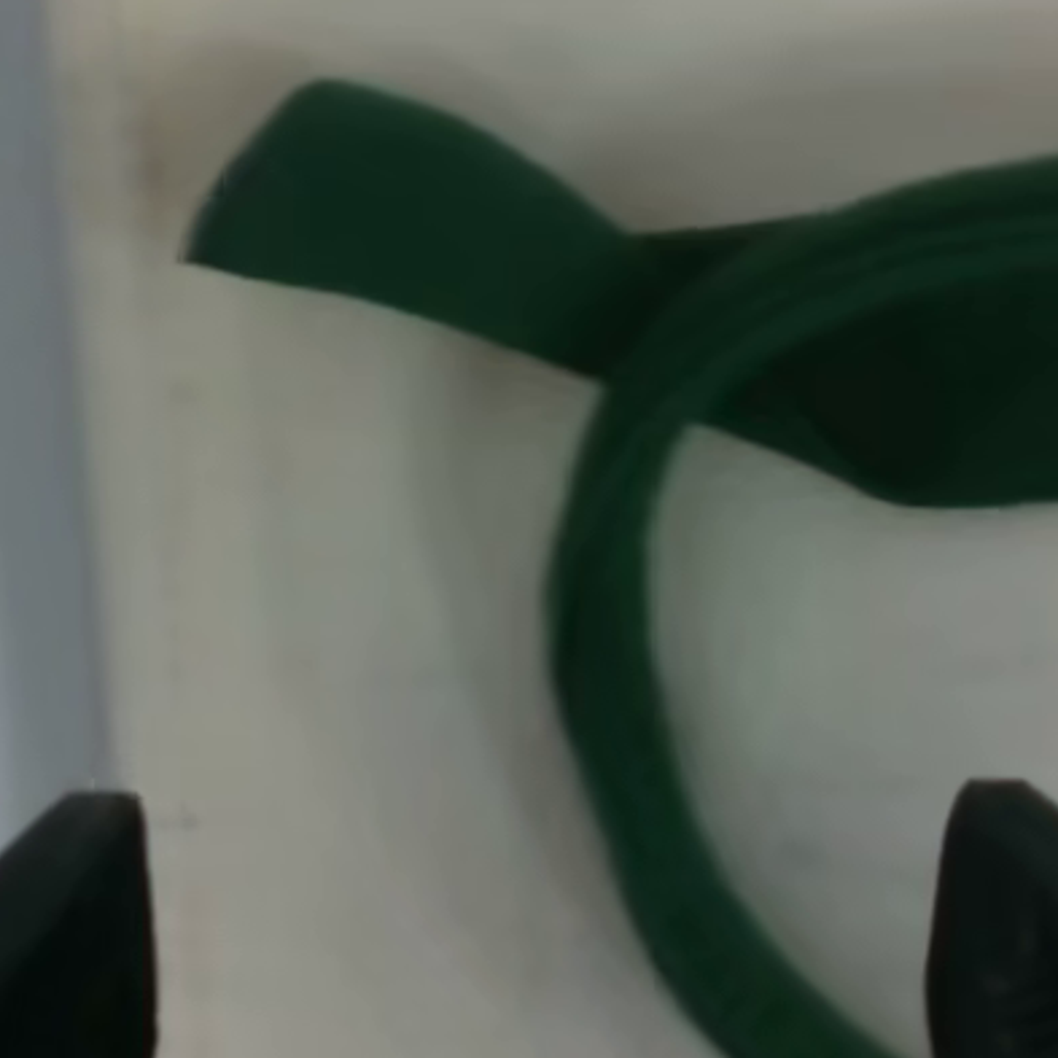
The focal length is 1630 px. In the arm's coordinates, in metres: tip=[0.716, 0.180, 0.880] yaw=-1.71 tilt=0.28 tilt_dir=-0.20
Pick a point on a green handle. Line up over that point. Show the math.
Green handle: pixel (607, 598)
Spot straight below the gripper: (502, 601)
Error right in the image: about 0.015 m
Error up in the image: about 0.001 m
Image right, in the arm's axes = (cos(yaw), sin(yaw)) = (cos(-1.71), sin(-1.71)) = (-0.139, -0.990)
Image up, in the arm's axes = (-sin(yaw), cos(yaw)) = (0.990, -0.139)
Move = error right * image right + error up * image up = 0.015 * (-0.139, -0.990) + 0.001 * (0.990, -0.139) = (-0.001, -0.015) m
Goal = tip + move = (0.716, 0.180) + (-0.001, -0.015) = (0.715, 0.165) m
Distance to move = sqrt((-0.001)^2 + (-0.015)^2) = 0.015 m
Lined up before moving (within 0.02 m)? 0.015 < 0.02, so yes
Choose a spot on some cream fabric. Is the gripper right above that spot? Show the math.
Cream fabric: pixel (351, 663)
Spot straight below the gripper: (502, 601)
Error right in the image: about -0.024 m
Error up in the image: about -0.010 m
Image right, in the arm's axes = (cos(yaw), sin(yaw)) = (cos(-1.71), sin(-1.71)) = (-0.139, -0.990)
Image up, in the arm's axes = (-sin(yaw), cos(yaw)) = (0.990, -0.139)
Move = error right * image right + error up * image up = -0.024 * (-0.139, -0.990) + (-0.010) * (0.990, -0.139) = (-0.007, 0.025) m
Goal = tip + move = (0.716, 0.180) + (-0.007, 0.025) = (0.709, 0.205) m
Distance to move = sqrt((-0.007)^2 + 0.025^2) = 0.026 m
Lined up (within 0.02 m)? 0.026 >= 0.02, so no
